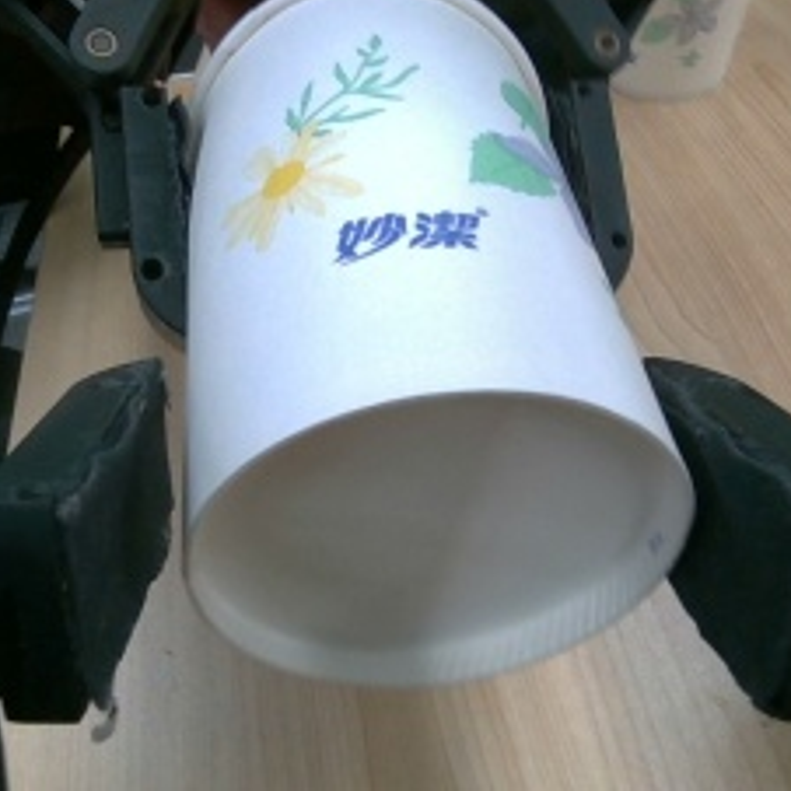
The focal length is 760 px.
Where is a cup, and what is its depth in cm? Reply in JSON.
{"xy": [404, 334], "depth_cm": 6.6}
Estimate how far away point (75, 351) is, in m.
0.314
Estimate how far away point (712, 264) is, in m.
0.280
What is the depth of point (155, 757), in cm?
20.7
